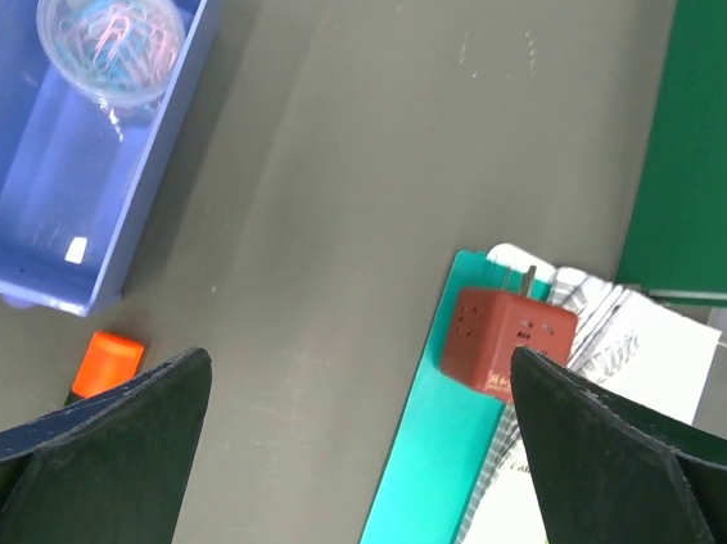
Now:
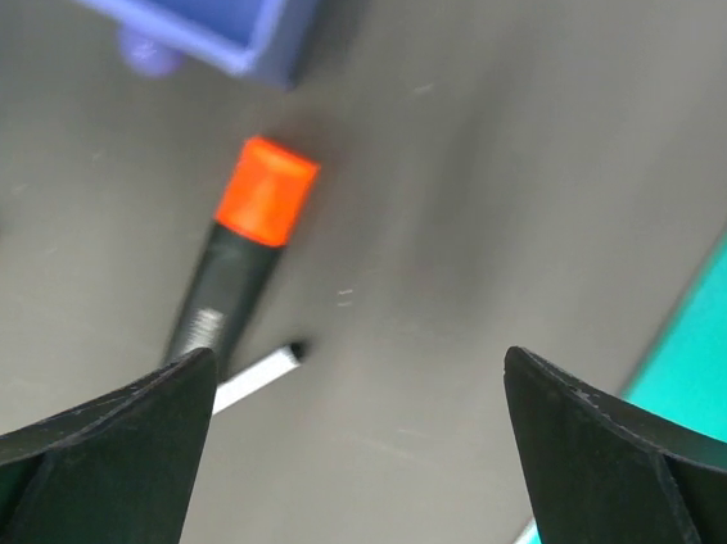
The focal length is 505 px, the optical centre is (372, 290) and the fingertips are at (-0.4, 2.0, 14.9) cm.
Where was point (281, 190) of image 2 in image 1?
[120, 365]
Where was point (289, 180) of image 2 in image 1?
[125, 358]
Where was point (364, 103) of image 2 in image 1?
[174, 301]
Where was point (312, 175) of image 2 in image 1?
[142, 351]
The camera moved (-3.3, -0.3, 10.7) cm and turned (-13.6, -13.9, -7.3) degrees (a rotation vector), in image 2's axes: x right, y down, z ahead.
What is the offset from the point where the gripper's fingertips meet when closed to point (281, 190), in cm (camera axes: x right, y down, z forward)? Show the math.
Match in image 1: (120, 365)
Lens distortion: small, but the parallax is too slight for a reliable depth
Depth: about 18.1 cm
Right of the camera = (x - centre x) * depth / focal length = (281 - 372) * 18.1 / 505 = -3.3 cm
Down from the camera = (y - centre y) * depth / focal length = (190 - 290) * 18.1 / 505 = -3.6 cm
From the fingertips = (right, down, depth) - fingertips = (-3.3, -3.6, 18.1) - (-0.4, 2.0, 14.9) = (-2.9, -5.6, 3.2) cm
Would closing now pinch that exact spot? no
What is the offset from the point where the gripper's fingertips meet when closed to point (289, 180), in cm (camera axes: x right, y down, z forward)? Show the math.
Match in image 1: (125, 358)
Lens distortion: small
With the camera's turn undone = (125, 358) rotated by (13.6, 13.9, 7.3) degrees = (264, 215)
Disparity in y = 215 - 180 = 35 px
Pixels from centre = 215 - 290 = -75 px
Depth = (focal length * move down - pixels from centre * move ahead) / disparity = (505 * (-0.3) - (-75) * 10.7) / 35 = (-151.5 - (-802.5)) / 35 = 651 / 35 = 18.6 cm
Right of the camera = (x - centre x) * depth / focal length = (289 - 372) * 18.6 / 505 = -3.1 cm
Down from the camera = (y - centre y) * depth / focal length = (180 - 290) * 18.6 / 505 = -4.1 cm
From the fingertips = (right, down, depth) - fingertips = (-3.1, -4.1, 18.6) - (-0.4, 2.0, 14.9) = (-2.7, -6.1, 3.7) cm
Would closing now pinch that exact spot? no
